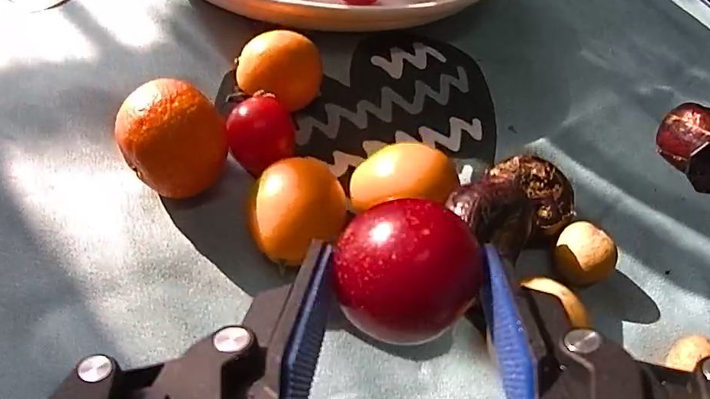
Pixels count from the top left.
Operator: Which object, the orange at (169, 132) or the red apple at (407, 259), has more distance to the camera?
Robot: The orange is deeper.
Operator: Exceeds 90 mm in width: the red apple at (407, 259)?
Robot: No
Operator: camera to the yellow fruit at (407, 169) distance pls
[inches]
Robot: About 6.7 in.
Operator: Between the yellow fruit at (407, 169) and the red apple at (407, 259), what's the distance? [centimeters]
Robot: Roughly 7.0 cm in a straight line.
